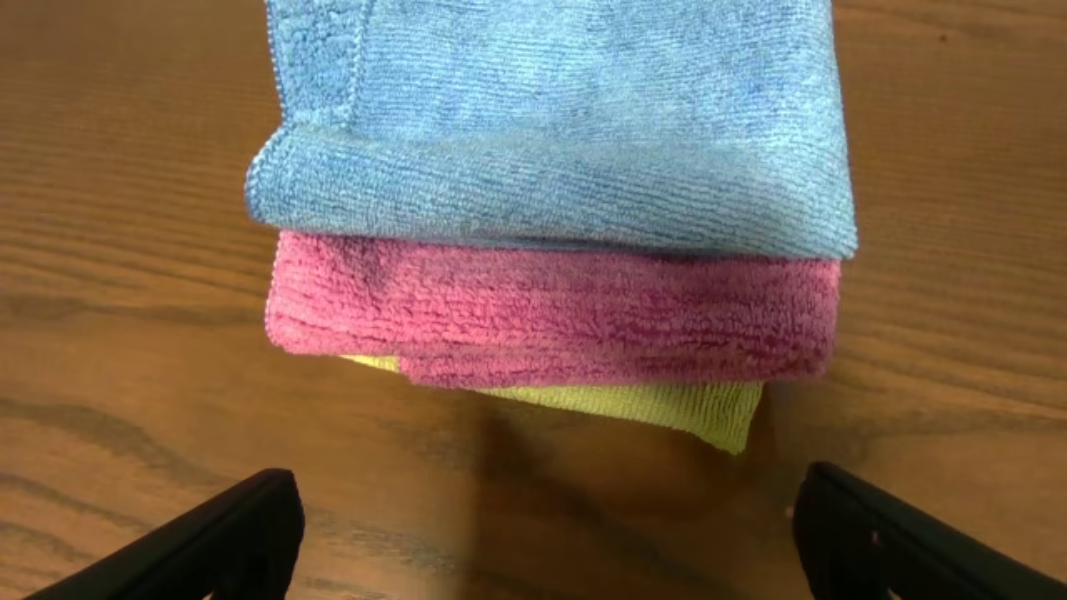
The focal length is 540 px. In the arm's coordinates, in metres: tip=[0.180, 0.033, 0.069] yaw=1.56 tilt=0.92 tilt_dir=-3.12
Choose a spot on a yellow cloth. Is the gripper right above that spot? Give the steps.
Yellow cloth: pixel (706, 409)
Where the gripper would land: (546, 527)
Gap right in the picture ≈ 0.049 m
Gap up in the picture ≈ 0.032 m
Picture right, in the arm's axes = (cos(yaw), sin(yaw)) = (cos(1.56), sin(1.56)) = (0.011, 1.000)
Picture up, in the arm's axes = (-sin(yaw), cos(yaw)) = (-1.000, 0.011)
Move = gap right × picture right + gap up × picture up = 0.049 × (0.011, 1.000) + 0.032 × (-1.000, 0.011) = (-0.031, 0.049) m
Goal = tip + move = (0.180, 0.033) + (-0.031, 0.049) = (0.149, 0.082) m
Length of the move = √((-0.031)² + 0.049²) = 0.058 m
Lined up (within 0.02 m)? 0.058 ≥ 0.02, so no
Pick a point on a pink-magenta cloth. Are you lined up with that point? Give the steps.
Pink-magenta cloth: pixel (490, 317)
Where the gripper would land: (546, 527)
Gap right in the picture ≈ -0.014 m
Gap up in the picture ≈ 0.048 m
Picture right, in the arm's axes = (cos(yaw), sin(yaw)) = (cos(1.56), sin(1.56)) = (0.011, 1.000)
Picture up, in the arm's axes = (-sin(yaw), cos(yaw)) = (-1.000, 0.011)
Move = gap right × picture right + gap up × picture up = -0.014 × (0.011, 1.000) + 0.048 × (-1.000, 0.011) = (-0.048, -0.013) m
Goal = tip + move = (0.180, 0.033) + (-0.048, -0.013) = (0.132, 0.020) m
Length of the move = √((-0.048)² + (-0.013)²) = 0.050 m
Lined up (within 0.02 m)? 0.050 ≥ 0.02, so no
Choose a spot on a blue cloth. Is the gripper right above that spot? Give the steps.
Blue cloth: pixel (597, 124)
Where the gripper would land: (546, 527)
Gap right in the picture ≈ 0.015 m
Gap up in the picture ≈ 0.092 m
Picture right, in the arm's axes = (cos(yaw), sin(yaw)) = (cos(1.56), sin(1.56)) = (0.011, 1.000)
Picture up, in the arm's axes = (-sin(yaw), cos(yaw)) = (-1.000, 0.011)
Move = gap right × picture right + gap up × picture up = 0.015 × (0.011, 1.000) + 0.092 × (-1.000, 0.011) = (-0.092, 0.016) m
Goal = tip + move = (0.180, 0.033) + (-0.092, 0.016) = (0.088, 0.049) m
Length of the move = √((-0.092)² + 0.016²) = 0.093 m
Lined up (within 0.02 m)? 0.093 ≥ 0.02, so no
